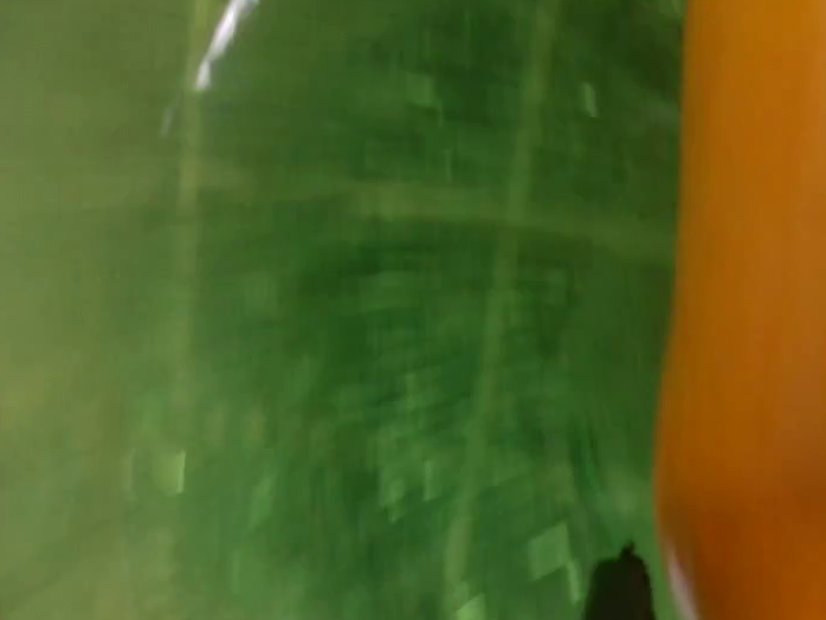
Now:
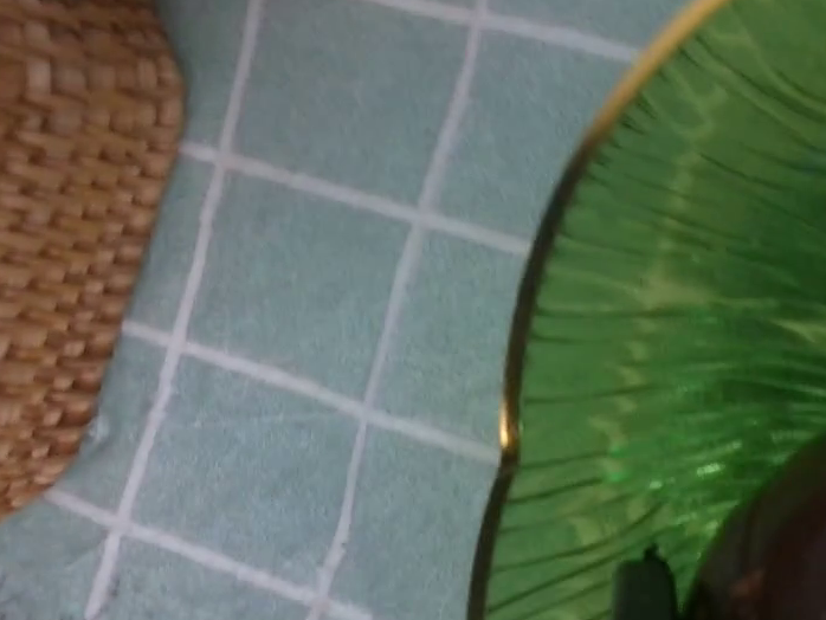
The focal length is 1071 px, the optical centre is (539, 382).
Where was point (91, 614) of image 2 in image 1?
out of view
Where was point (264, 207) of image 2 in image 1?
out of view
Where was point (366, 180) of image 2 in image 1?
out of view
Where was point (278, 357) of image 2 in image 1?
out of view
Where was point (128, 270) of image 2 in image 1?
out of view
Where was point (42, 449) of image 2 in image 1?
out of view
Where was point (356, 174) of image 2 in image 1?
out of view
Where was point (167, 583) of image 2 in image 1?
out of view
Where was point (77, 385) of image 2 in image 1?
out of view
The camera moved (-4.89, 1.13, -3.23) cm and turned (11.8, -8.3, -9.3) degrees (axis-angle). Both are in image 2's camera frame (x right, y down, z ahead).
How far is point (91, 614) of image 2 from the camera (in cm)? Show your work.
Match in image 1: out of view, so can't triangulate
Estimated depth ≈ 23.7 cm
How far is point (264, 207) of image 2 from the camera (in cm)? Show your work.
Match in image 1: out of view, so can't triangulate
Estimated depth ≈ 22.7 cm
